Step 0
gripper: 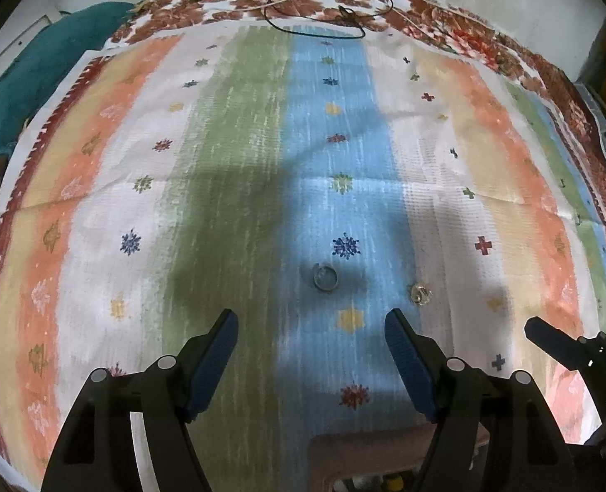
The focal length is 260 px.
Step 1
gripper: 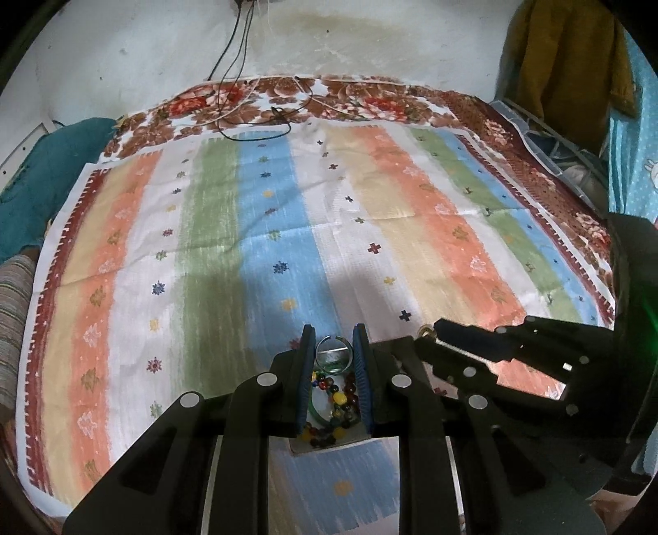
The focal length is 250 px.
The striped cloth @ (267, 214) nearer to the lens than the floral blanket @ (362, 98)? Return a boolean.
true
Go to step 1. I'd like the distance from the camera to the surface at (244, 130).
I'd estimate 0.586 metres.
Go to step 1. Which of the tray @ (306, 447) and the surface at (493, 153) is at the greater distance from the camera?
the surface at (493, 153)
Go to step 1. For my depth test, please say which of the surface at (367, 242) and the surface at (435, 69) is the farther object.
The surface at (435, 69) is further away.
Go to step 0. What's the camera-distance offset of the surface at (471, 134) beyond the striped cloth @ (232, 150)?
Close to 0.041 metres.
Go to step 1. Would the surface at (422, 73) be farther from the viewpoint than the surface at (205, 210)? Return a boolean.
true
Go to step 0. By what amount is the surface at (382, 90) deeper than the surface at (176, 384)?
0.220 metres more distance.
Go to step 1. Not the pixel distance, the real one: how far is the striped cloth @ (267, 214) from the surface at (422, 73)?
It's about 0.984 metres.
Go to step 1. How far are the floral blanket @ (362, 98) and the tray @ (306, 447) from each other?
0.945 metres or so.
